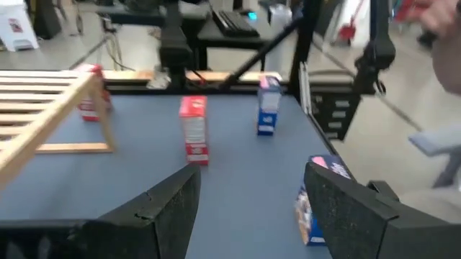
* **the blue cereal box at x=269, y=91 ahead of fingertips along the approach axis:** 15.4 in.
* **approach-axis distance from the jaw tips to the rack at x=40, y=94:** 9.0 in.
* **L/R of the blue cereal box at x=269, y=91 w.r.t. gripper:** Right.
* **the rack at x=40, y=94 left/right of gripper:** Left.
